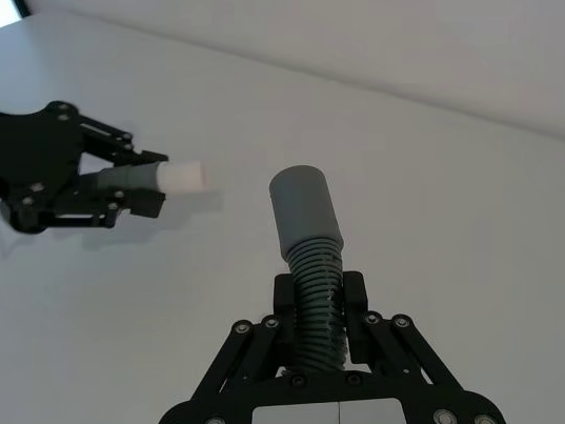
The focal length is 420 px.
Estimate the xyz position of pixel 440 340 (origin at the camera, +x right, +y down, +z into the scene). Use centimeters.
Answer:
(9.8, 8.0, 25.4)

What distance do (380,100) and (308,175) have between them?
0.787 ft

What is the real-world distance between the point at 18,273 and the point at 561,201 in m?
0.406

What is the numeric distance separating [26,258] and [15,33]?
0.372 metres

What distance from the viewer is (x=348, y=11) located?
0.403m

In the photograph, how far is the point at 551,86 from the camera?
1.171 ft

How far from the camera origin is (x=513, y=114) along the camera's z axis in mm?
392

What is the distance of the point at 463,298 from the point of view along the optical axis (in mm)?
267

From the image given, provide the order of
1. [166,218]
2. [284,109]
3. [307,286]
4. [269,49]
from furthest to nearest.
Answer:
[269,49] > [284,109] > [166,218] > [307,286]

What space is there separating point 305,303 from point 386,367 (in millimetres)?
39

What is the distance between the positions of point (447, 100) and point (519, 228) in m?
0.180

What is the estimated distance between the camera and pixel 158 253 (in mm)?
306

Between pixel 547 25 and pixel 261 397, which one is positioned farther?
pixel 547 25

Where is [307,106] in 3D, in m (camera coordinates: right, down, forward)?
(0.024, -0.101, 0.393)

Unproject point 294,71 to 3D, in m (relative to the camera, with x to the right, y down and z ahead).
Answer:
(0.012, -0.149, 0.432)

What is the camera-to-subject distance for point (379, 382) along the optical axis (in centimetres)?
11.5

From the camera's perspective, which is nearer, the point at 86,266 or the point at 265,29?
the point at 86,266

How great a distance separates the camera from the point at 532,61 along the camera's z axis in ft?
1.153

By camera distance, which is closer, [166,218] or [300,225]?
[300,225]

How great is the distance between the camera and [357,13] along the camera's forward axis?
1.314 feet

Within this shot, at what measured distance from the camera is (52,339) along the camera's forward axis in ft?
0.896

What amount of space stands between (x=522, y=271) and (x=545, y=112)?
7.48 inches

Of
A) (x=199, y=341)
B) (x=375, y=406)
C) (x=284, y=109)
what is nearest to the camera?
(x=375, y=406)
